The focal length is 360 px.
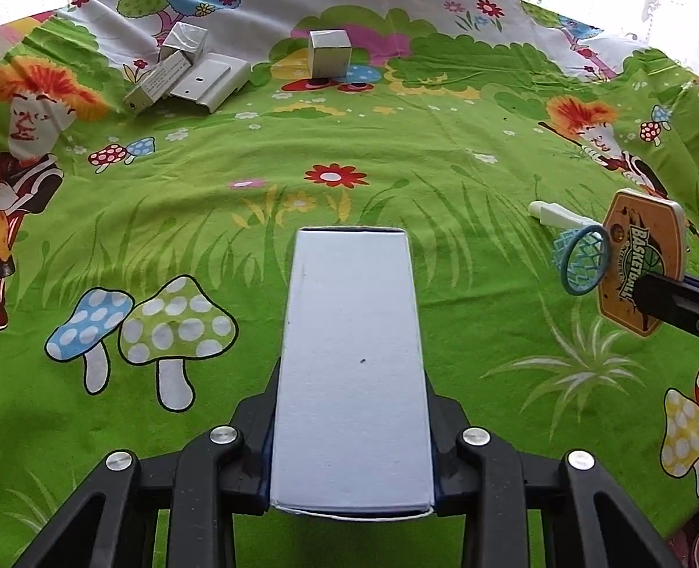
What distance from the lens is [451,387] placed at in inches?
5.82

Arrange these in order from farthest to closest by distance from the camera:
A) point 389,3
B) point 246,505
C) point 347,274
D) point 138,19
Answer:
1. point 389,3
2. point 138,19
3. point 347,274
4. point 246,505

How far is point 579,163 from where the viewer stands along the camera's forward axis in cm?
28.4

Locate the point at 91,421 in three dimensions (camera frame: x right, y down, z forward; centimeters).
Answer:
(-11.1, 6.0, 11.7)

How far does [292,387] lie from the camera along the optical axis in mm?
82

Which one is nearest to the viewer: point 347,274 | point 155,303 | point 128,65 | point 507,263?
point 347,274

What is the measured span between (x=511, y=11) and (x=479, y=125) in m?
0.305

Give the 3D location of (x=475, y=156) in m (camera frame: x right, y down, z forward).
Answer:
(0.100, -0.100, 0.261)

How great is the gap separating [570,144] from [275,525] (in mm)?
405

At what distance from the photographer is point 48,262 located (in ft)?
0.554

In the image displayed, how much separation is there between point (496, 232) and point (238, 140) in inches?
7.92

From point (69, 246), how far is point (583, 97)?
22.37 inches

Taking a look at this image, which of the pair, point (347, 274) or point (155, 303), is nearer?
point (347, 274)

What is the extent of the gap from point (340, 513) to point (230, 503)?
24 mm

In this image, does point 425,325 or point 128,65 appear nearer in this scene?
point 425,325

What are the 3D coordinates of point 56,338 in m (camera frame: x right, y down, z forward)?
(-0.146, 0.029, 0.135)

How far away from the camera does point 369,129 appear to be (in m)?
0.277

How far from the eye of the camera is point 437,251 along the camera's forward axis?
7.64 inches

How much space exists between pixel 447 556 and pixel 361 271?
0.111m

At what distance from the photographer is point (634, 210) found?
0.121 m

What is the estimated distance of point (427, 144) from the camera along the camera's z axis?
26.9 centimetres

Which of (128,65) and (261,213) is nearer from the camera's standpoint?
(261,213)

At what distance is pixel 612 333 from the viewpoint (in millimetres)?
166
